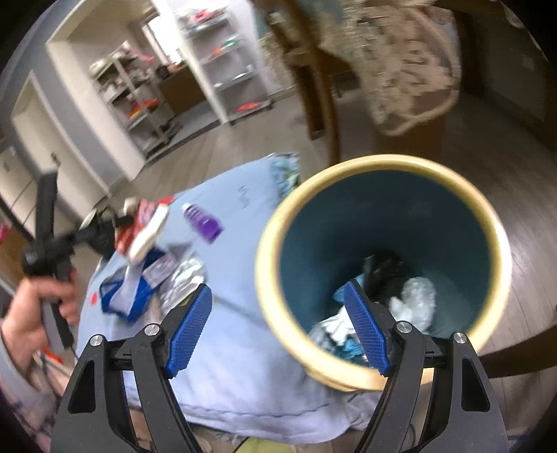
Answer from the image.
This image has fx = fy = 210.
[request] Tell me: pixel (x=220, y=346) or pixel (x=134, y=286), which is nearer the camera?
1. pixel (x=220, y=346)
2. pixel (x=134, y=286)
[reply] 1.
[request] In this image, which is closer: pixel (x=397, y=253) or pixel (x=430, y=229)?
1. pixel (x=397, y=253)
2. pixel (x=430, y=229)
[reply] 2.
[request] Range to pixel (x=367, y=128)?
1. 31 inches
2. 75 inches
3. 49 inches
4. 20 inches
[reply] 1.
[request] What depth would a depth sensor at the camera report for pixel (x=435, y=206)?
1. 9 inches
2. 4 inches
[reply] 1.
[request] Let me know the depth of pixel (x=321, y=82).
1. 35 inches
2. 17 inches
[reply] 2.
